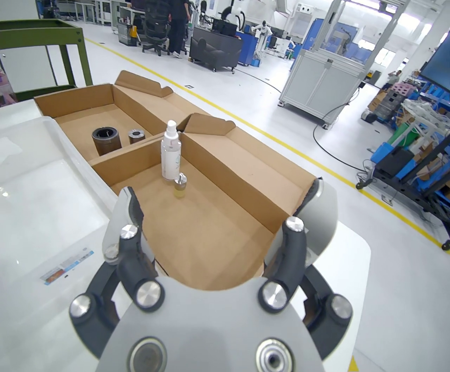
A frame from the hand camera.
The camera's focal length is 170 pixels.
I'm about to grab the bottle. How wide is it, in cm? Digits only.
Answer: 4.0
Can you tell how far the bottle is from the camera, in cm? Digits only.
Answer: 34.1
